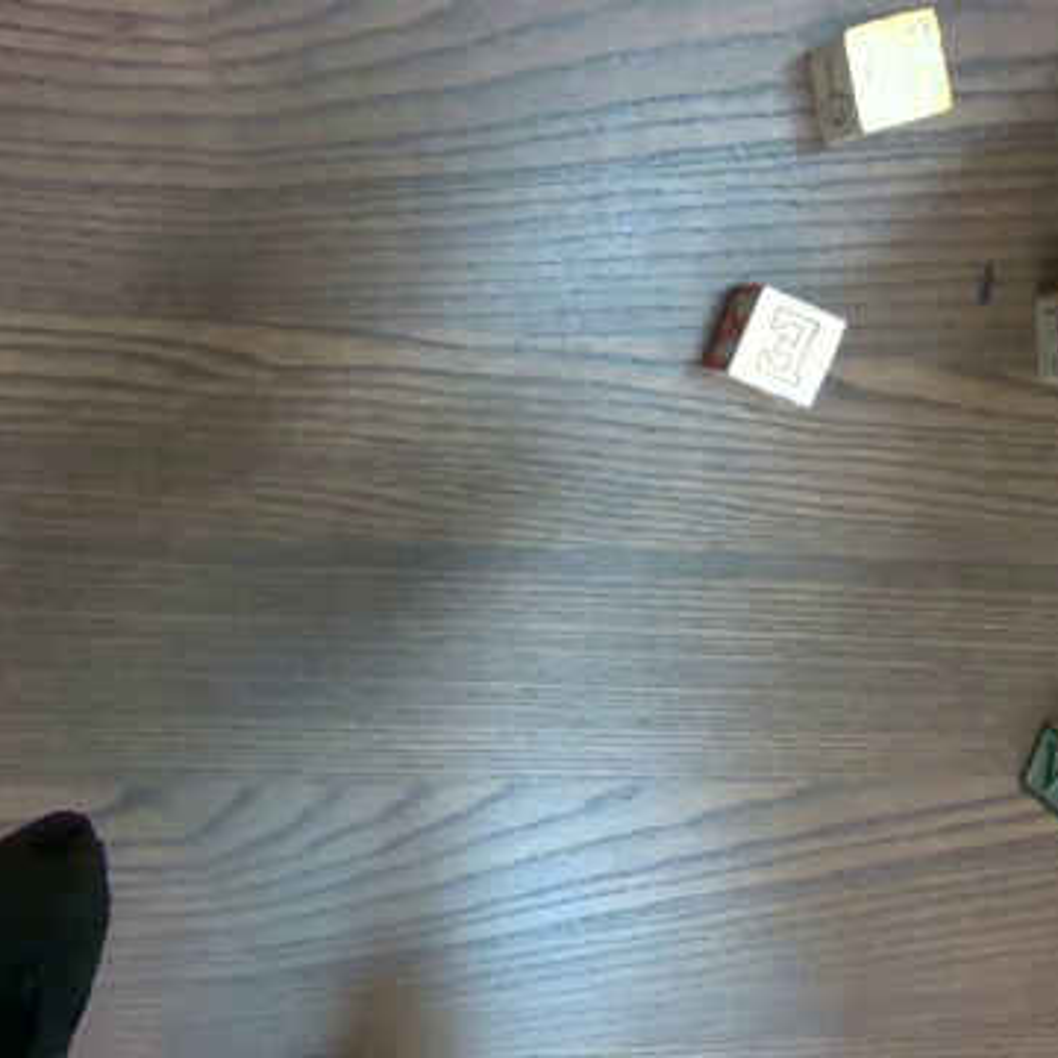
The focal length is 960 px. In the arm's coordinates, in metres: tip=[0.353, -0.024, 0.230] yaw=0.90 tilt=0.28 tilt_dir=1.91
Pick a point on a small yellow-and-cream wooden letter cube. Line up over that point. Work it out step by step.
Small yellow-and-cream wooden letter cube: at (874, 72)
Where the gripper would land: (481, 476)
Offset right in the picture: about 0.118 m
Offset up in the picture: about 0.127 m
Picture right, in the arm's axes = (cos(yaw), sin(yaw)) = (cos(0.90), sin(0.90)) = (0.622, 0.783)
Picture up, in the arm's axes = (-sin(yaw), cos(yaw)) = (-0.783, 0.622)
Move = offset right * picture right + offset up * picture up = 0.118 * (0.622, 0.783) + 0.127 * (-0.783, 0.622) = (-0.026, 0.171) m
New position = tip + move = (0.353, -0.024) + (-0.026, 0.171) = (0.327, 0.147) m
Length of the move = sqrt((-0.026)^2 + 0.171^2) = 0.173 m
Lined up already (within 0.02 m)? 0.173 >= 0.02, so no
